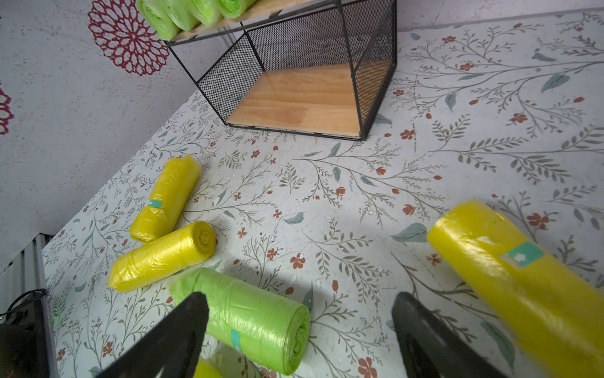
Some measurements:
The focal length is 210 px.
Moving the light green roll located at (158, 19) which way, right or left, would make it more off-centre in the picture? Left.
Which answer, right or left, is the mistaken side of the gripper where the yellow trash-bag roll located at (156, 219) sits in the camera view? Right.
